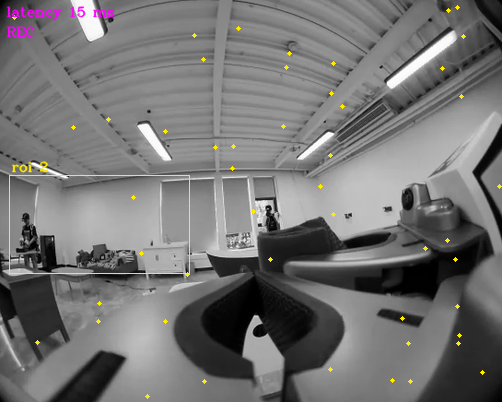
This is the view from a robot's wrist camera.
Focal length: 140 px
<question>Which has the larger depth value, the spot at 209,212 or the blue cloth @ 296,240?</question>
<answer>The spot at 209,212</answer>
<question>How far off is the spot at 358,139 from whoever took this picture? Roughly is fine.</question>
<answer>2.4 meters</answer>
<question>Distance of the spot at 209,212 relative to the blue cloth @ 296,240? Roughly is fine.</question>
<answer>3.9 meters</answer>
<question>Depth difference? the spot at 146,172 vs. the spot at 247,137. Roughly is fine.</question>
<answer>0.5 meters</answer>
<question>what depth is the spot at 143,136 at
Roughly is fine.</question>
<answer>2.1 meters</answer>
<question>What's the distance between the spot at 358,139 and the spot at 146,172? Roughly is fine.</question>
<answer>5.0 meters</answer>
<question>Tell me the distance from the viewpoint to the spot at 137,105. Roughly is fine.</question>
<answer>1.5 meters</answer>
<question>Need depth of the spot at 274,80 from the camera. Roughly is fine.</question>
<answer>1.5 meters</answer>
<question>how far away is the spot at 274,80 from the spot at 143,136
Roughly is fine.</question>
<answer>2.4 meters</answer>
